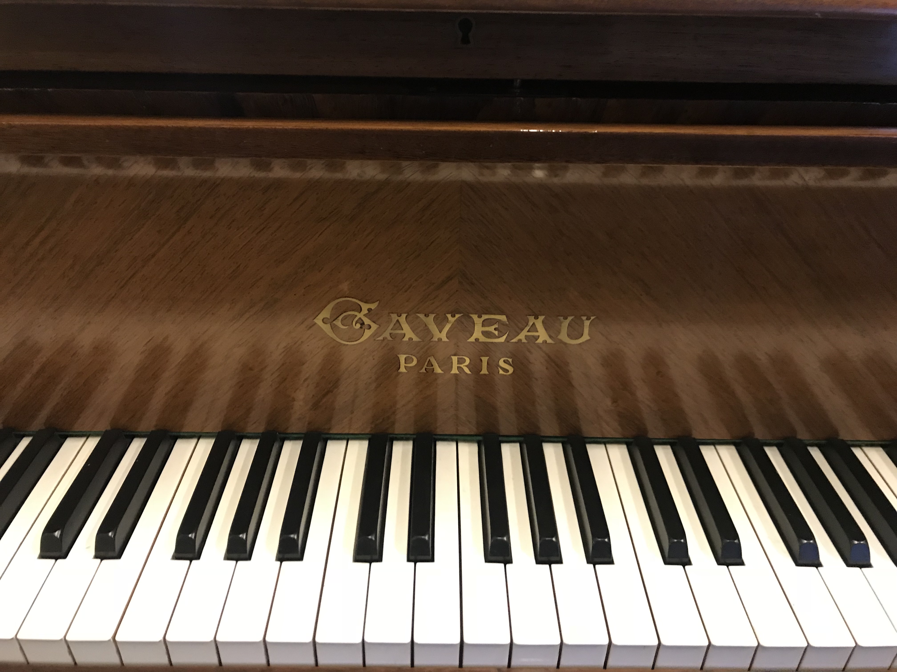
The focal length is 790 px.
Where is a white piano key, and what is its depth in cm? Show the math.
Location: (480, 575)
Opposite edges: (464, 441), (489, 665)
Span in the image = √((489 − 464)² + (665 − 441)²) = 225 px
Actual span ≈ 12.0 cm
Distance from the camera = focal length × actual span / span in the image = 790 × 12.0 / 225 = 42.1 cm
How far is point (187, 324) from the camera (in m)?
0.46
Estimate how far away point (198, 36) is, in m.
0.39
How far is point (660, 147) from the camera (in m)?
0.40
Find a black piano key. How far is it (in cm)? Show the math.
Location: (493, 502)
Opposite edges: (489, 434), (498, 562)
Span in the image = √((498 − 489)² + (562 − 434)²) = 128 px
Actual span ≈ 7.5 cm
Distance from the camera = focal length × actual span / span in the image = 790 × 7.5 / 128 = 46.3 cm
